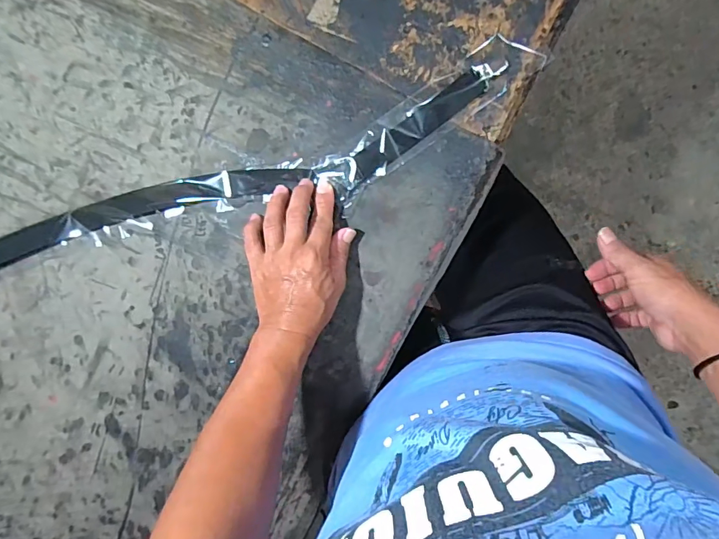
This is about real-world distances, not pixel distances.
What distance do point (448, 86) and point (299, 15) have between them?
163 mm

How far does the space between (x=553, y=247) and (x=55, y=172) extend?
1.919 ft

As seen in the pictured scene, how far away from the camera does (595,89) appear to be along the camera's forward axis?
112.1 cm

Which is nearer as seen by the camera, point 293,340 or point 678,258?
point 293,340

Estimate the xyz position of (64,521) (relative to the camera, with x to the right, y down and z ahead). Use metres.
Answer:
(-0.350, 0.298, 0.529)

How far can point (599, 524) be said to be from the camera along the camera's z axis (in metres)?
0.179

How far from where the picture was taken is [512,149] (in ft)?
3.852

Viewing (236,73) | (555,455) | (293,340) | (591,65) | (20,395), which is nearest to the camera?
(555,455)

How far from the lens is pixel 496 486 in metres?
0.221

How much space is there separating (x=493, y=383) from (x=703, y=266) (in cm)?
122.5

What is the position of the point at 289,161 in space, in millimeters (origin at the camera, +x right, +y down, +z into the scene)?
(-72, -112, 458)

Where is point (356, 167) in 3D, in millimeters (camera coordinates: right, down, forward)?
(-3, -105, 451)

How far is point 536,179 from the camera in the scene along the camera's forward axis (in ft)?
3.839

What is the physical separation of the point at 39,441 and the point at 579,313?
0.618m

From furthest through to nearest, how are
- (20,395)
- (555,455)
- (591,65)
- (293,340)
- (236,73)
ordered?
(591,65), (20,395), (236,73), (293,340), (555,455)

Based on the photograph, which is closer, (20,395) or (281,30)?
(281,30)

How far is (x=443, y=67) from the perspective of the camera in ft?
1.420

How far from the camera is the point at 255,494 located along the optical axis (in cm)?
32.4

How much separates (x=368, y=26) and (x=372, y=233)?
0.203m

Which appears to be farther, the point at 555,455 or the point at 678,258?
the point at 678,258

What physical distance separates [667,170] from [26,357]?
4.609 ft

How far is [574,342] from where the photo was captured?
42.5cm

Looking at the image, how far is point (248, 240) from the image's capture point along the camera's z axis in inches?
17.49
